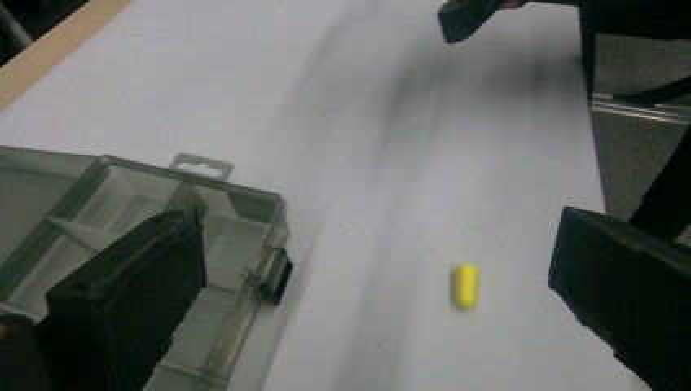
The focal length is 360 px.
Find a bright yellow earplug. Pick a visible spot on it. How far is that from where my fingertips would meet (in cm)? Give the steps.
Where the fingertips would meet: pixel (375, 219), depth ~ 11.4 cm
Bright yellow earplug: pixel (466, 271), depth ~ 20.9 cm
Forward = object depth - fingertip depth = 20.9 - 11.4 = 9.5 cm
Right of the fingertips ~ 6.2 cm
Down from the fingertips ~ 3.7 cm
Straight-line distance = sqrt(forward**2 + right**2 + down**2) = sqrt(9.5**2 + 6.2**2 + 3.7**2) = 11.9 cm
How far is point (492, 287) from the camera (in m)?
0.216
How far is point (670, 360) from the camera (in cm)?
6.1
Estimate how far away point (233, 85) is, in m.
0.329
